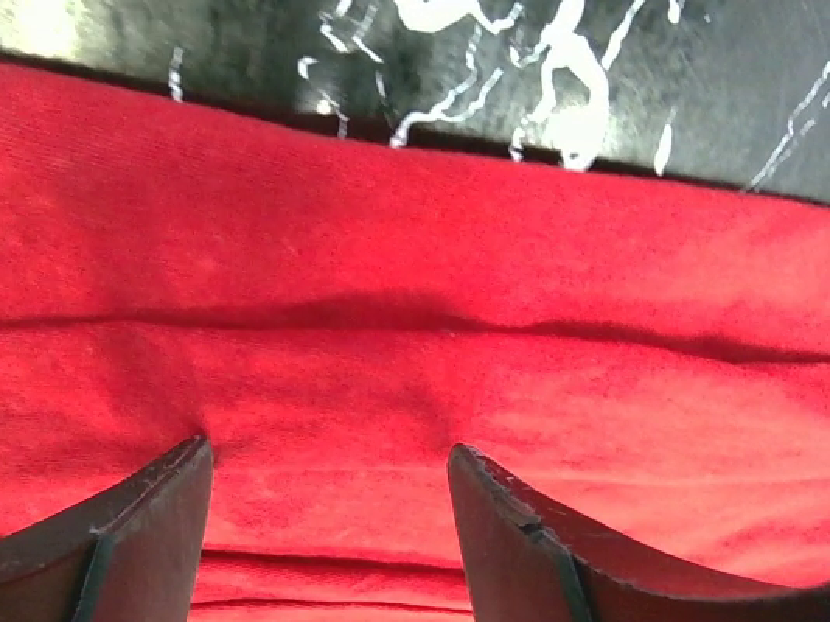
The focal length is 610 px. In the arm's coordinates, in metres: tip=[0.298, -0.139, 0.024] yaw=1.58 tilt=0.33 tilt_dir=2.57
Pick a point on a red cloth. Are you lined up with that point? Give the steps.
Red cloth: pixel (95, 272)
Going straight down, the gripper lands at: (325, 441)
Error right in the image ≈ -0.047 m
Error up in the image ≈ 0.048 m
Image right, in the arm's axes = (cos(yaw), sin(yaw)) = (cos(1.58), sin(1.58)) = (-0.009, 1.000)
Image up, in the arm's axes = (-sin(yaw), cos(yaw)) = (-1.000, -0.009)
Move = error right × image right + error up × image up = -0.047 × (-0.009, 1.000) + 0.048 × (-1.000, -0.009) = (-0.048, -0.047) m
New position = tip + move = (0.298, -0.139) + (-0.048, -0.047) = (0.250, -0.186) m
Distance to move = √((-0.048)² + (-0.047)²) = 0.067 m
Lined up (within 0.02 m)? 0.067 ≥ 0.02, so no
